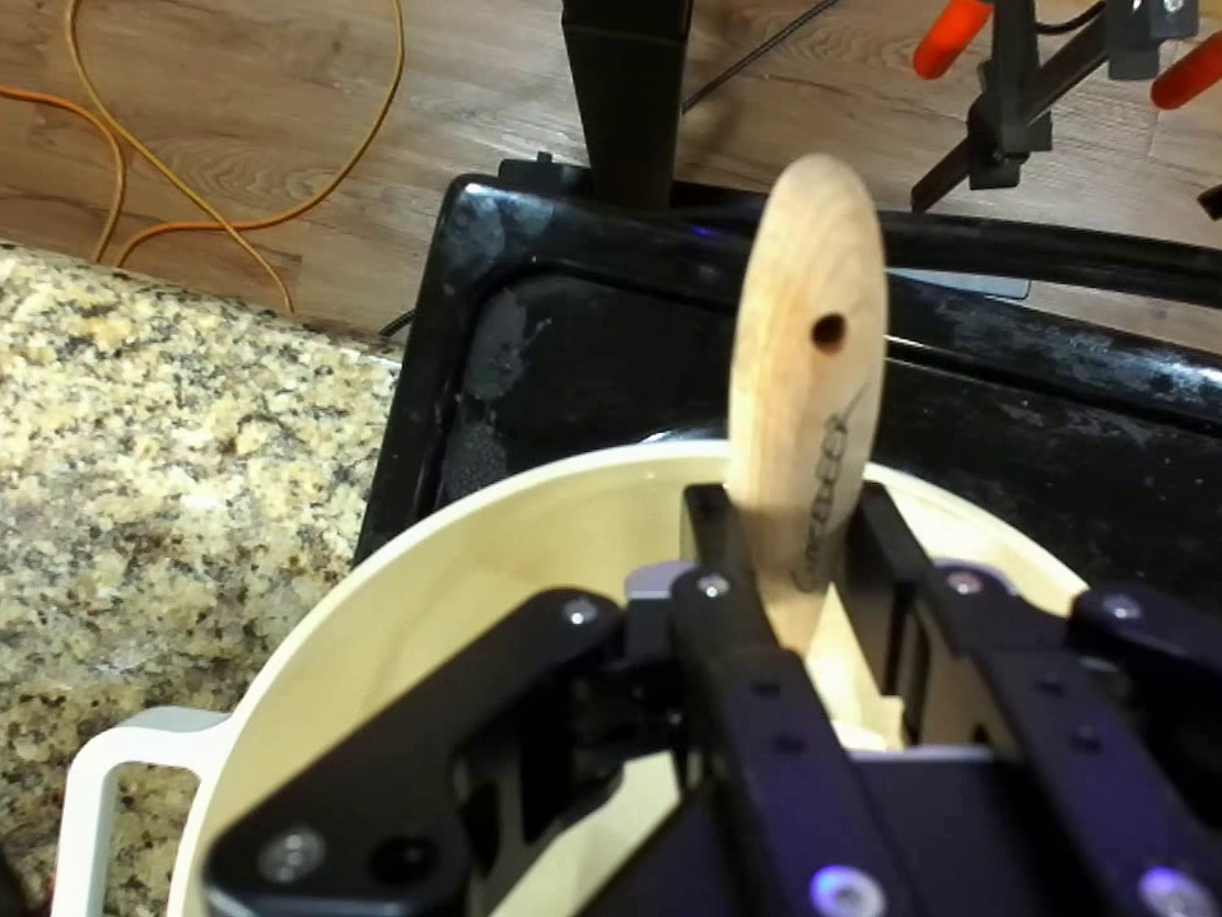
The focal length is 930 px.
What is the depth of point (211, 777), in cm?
21.0
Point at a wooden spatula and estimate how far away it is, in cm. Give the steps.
Pixel: (800, 274)
Edges: (728, 395), (880, 412)
Span in the image = √((880 − 728)² + (412 − 395)²) = 153 px
Actual span ≈ 2.4 cm
Depth = focal length × actual span / span in the image = 930 × 2.4 / 153 = 14.6 cm
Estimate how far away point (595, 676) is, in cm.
11.5
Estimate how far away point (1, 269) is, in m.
0.38
